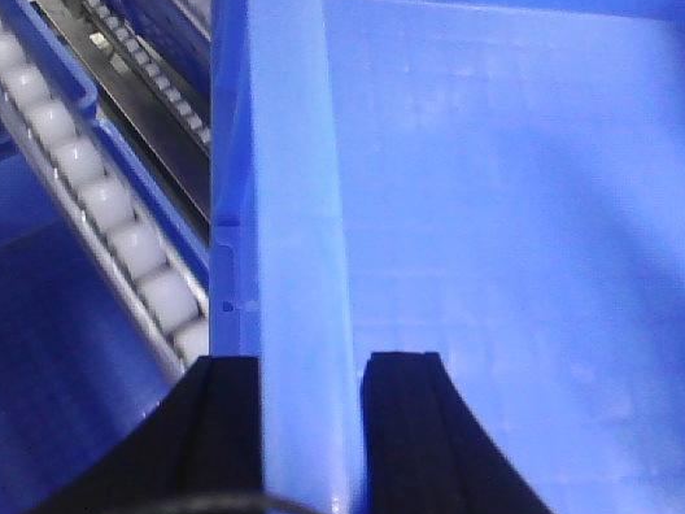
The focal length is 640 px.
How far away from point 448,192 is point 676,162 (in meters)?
0.129

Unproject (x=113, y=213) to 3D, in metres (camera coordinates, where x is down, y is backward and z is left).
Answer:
(-0.025, -0.362, 0.131)

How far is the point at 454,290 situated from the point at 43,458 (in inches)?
28.36

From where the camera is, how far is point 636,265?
12.48 inches

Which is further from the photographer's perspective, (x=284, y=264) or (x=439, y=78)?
(x=439, y=78)

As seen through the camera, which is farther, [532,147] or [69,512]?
[532,147]

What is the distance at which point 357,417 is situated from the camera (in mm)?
98

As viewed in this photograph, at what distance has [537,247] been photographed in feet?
1.003

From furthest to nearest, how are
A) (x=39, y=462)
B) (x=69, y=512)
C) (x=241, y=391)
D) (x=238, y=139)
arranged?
(x=39, y=462), (x=238, y=139), (x=241, y=391), (x=69, y=512)

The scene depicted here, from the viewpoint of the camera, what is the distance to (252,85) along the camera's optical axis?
11.0 centimetres

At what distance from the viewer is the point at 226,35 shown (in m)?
0.226

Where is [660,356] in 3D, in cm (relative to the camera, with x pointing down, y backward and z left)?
(4.4, -30.5, -14.2)

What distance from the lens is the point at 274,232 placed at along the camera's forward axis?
10.7cm

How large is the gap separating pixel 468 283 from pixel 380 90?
100mm

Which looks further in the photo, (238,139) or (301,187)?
(238,139)

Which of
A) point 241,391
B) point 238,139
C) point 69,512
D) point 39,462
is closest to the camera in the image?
point 69,512

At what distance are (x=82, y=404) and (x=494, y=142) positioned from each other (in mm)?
713

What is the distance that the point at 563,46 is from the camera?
344 mm

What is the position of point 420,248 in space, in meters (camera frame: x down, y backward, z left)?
(-0.004, -0.288, -0.035)

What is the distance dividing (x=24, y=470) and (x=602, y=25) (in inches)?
31.72

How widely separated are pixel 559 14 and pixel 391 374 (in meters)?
0.308

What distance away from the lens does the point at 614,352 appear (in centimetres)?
29.9

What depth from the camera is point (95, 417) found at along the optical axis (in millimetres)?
839
